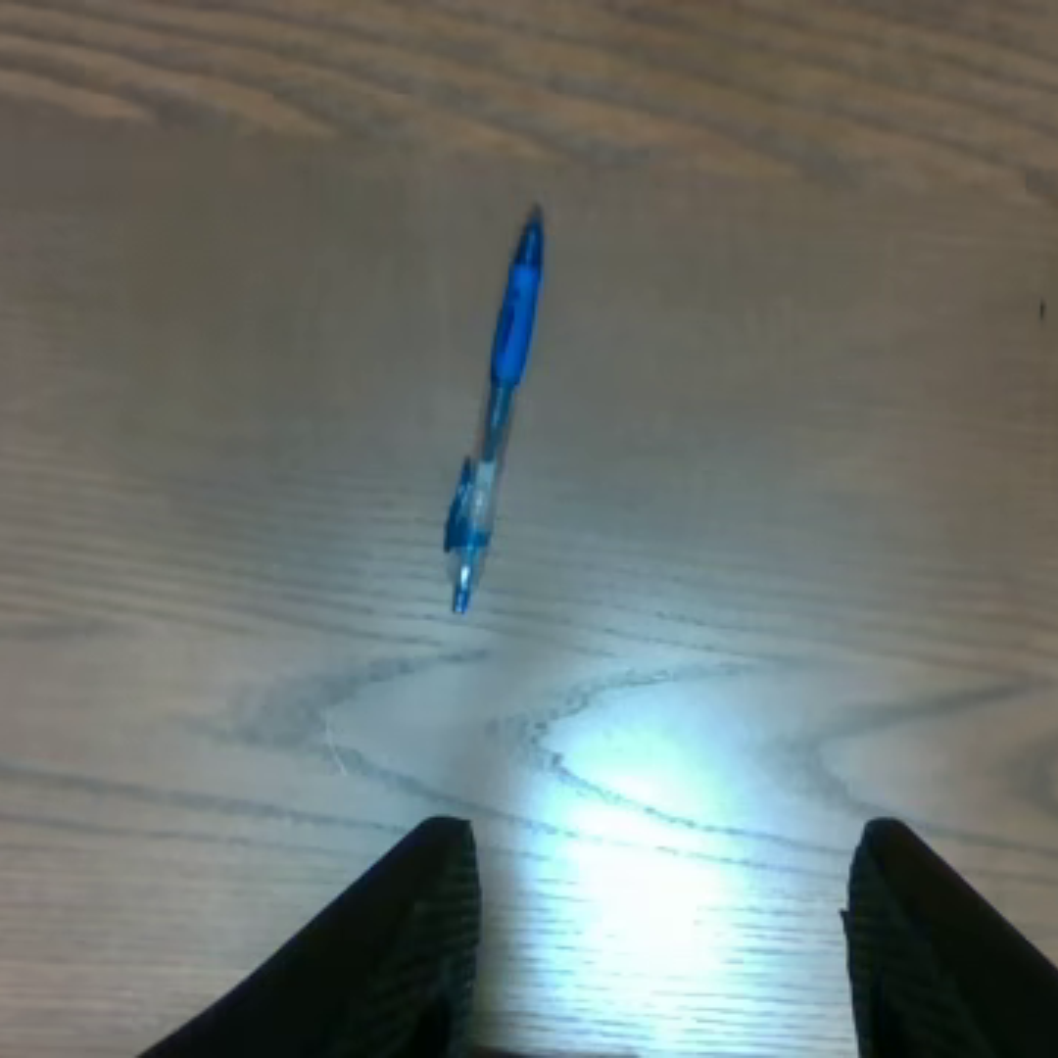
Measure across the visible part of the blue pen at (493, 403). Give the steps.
Actual span ~ 14.7 cm
Opposite edges: (453, 608), (532, 211)
Span in pixels = sqrt((532 - 453)**2 + (608 - 211)**2) = 405 px
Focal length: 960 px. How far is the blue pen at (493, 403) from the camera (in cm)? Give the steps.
Distance = focal length * actual span / span in pixels = 960 * 14.7 / 405 = 34.8 cm
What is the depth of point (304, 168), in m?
0.323
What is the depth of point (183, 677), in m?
0.362
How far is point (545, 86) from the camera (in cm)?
32.2
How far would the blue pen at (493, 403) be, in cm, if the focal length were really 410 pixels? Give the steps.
Distance = focal length * actual span / span in pixels = 410 * 14.7 / 405 = 14.9 cm
